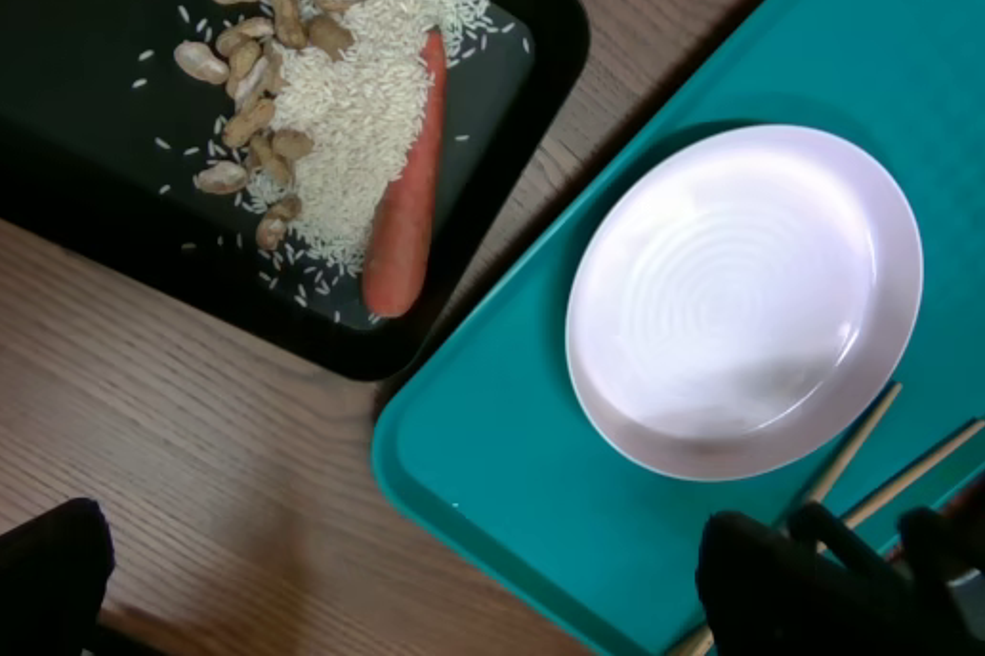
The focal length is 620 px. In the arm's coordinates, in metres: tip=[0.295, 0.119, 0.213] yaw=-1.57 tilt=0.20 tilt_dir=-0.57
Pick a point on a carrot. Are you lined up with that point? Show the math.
Carrot: pixel (398, 252)
Spot straight below the gripper: (356, 259)
Error right in the picture ≈ 0.018 m
Error up in the picture ≈ 0.007 m
Picture right, in the arm's axes = (cos(yaw), sin(yaw)) = (cos(-1.57), sin(-1.57)) = (0.001, -1.000)
Picture up, in the arm's axes = (-sin(yaw), cos(yaw)) = (1.000, 0.001)
Move = error right × picture right + error up × picture up = 0.018 × (0.001, -1.000) + 0.007 × (1.000, 0.001) = (0.007, -0.018) m
Goal = tip + move = (0.295, 0.119) + (0.007, -0.018) = (0.302, 0.101) m
Length of the move = √(0.007² + (-0.018)²) = 0.019 m
Lined up (within 0.02 m)? 0.019 < 0.02, so yes
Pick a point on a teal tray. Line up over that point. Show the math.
Teal tray: pixel (869, 56)
Spot straight below the gripper: (356, 259)
Error right in the picture ≈ 0.248 m
Error up in the picture ≈ 0.097 m
Picture right, in the arm's axes = (cos(yaw), sin(yaw)) = (cos(-1.57), sin(-1.57)) = (0.001, -1.000)
Picture up, in the arm's axes = (-sin(yaw), cos(yaw)) = (1.000, 0.001)
Move = error right × picture right + error up × picture up = 0.248 × (0.001, -1.000) + 0.097 × (1.000, 0.001) = (0.097, -0.248) m
Goal = tip + move = (0.295, 0.119) + (0.097, -0.248) = (0.392, -0.129) m
Length of the move = √(0.097² + (-0.248)²) = 0.266 m
Lined up before moving (within 0.02 m)? 0.266 ≥ 0.02, so no
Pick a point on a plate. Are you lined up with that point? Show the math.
Plate: pixel (745, 294)
Spot straight below the gripper: (356, 259)
Error right in the picture ≈ 0.204 m
Error up in the picture ≈ -0.022 m
Picture right, in the arm's axes = (cos(yaw), sin(yaw)) = (cos(-1.57), sin(-1.57)) = (0.001, -1.000)
Picture up, in the arm's axes = (-sin(yaw), cos(yaw)) = (1.000, 0.001)
Move = error right × picture right + error up × picture up = 0.204 × (0.001, -1.000) + (-0.022) × (1.000, 0.001) = (-0.022, -0.204) m
Goal = tip + move = (0.295, 0.119) + (-0.022, -0.204) = (0.273, -0.085) m
Length of the move = √((-0.022)² + (-0.204)²) = 0.205 m
Lined up (within 0.02 m)? 0.205 ≥ 0.02, so no
